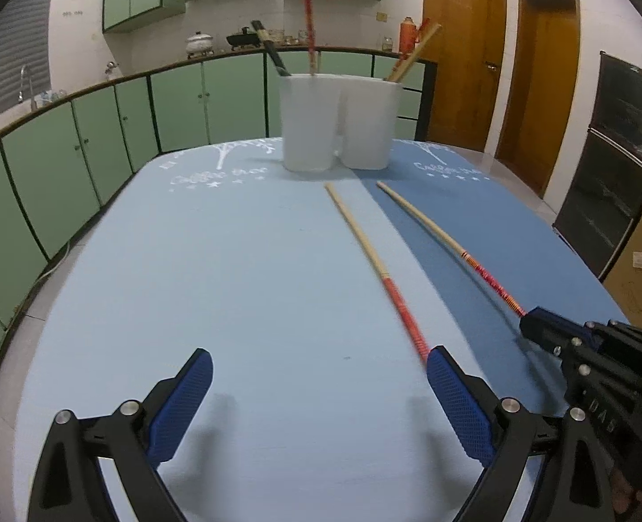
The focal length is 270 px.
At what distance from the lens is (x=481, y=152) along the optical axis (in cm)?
234.1

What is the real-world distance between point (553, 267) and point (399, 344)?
8.63 inches

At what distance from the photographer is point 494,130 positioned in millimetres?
2154

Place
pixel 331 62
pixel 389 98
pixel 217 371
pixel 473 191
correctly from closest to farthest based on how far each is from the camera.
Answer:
pixel 217 371 < pixel 389 98 < pixel 473 191 < pixel 331 62

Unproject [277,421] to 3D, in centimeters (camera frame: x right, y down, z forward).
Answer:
(-2.1, 7.8, 11.7)

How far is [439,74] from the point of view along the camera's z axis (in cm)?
190.0

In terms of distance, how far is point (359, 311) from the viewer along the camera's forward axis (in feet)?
0.561

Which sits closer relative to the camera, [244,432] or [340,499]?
[340,499]

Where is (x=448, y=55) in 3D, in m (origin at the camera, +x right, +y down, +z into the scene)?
(1.154, -1.888, 1.759)

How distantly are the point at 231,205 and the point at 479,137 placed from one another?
2946mm

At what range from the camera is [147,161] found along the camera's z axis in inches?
66.83

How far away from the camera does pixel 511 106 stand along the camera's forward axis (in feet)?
6.103

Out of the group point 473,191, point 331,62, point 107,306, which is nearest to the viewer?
point 107,306

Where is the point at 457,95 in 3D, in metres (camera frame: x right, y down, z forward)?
(1.295, -1.594, 2.021)

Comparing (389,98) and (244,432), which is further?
(389,98)

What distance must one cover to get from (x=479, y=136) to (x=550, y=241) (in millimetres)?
2746

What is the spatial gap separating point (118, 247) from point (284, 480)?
0.807ft

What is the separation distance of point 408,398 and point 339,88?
0.996 feet

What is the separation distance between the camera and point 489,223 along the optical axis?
265mm

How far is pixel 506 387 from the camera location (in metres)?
0.125

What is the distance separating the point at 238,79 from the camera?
1559mm

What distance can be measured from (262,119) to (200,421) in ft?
6.693

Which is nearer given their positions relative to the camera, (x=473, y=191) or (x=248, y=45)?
(x=473, y=191)
